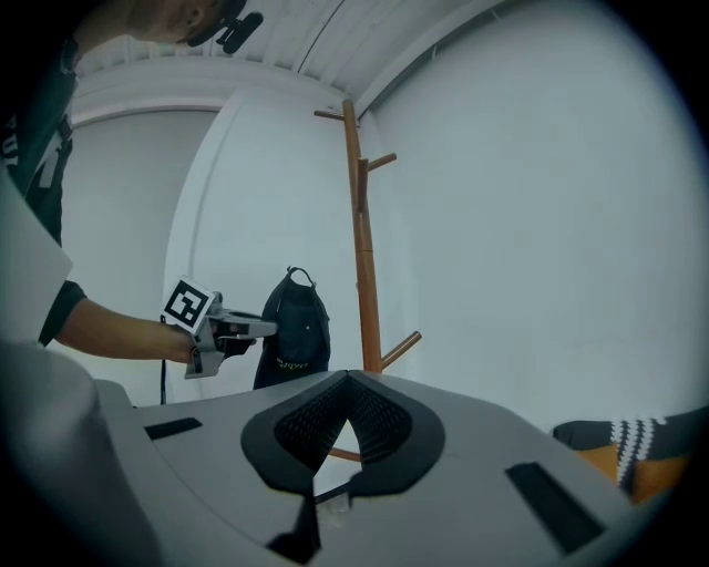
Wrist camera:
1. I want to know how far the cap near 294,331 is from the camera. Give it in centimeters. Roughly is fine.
31 cm
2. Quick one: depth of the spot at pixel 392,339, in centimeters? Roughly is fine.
83 cm
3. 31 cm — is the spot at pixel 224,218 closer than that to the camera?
no
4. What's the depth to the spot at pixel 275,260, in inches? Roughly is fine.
24 in
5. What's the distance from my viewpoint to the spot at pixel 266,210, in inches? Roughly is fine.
24 in
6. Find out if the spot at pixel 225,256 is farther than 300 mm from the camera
yes
